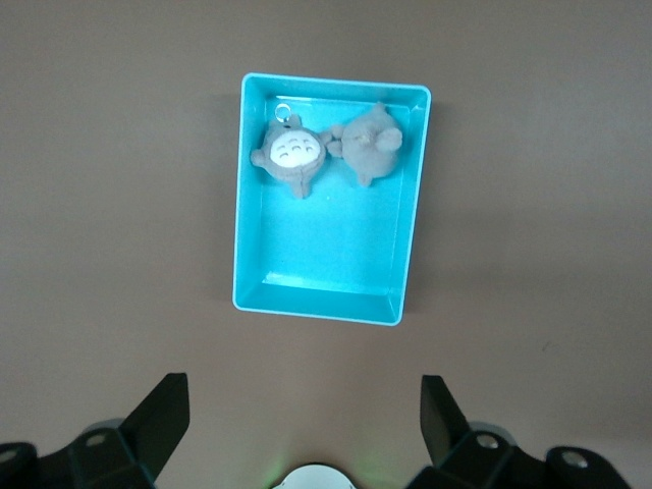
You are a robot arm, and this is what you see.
<question>How far should you strafe to line up with the grey plush toy at (292, 152)?</question>
<answer>0.041 m left</answer>
<question>Robot, how far forward along the tool axis is the grey plush toy at (292, 152) from your fingertips?</question>
<answer>0.398 m</answer>
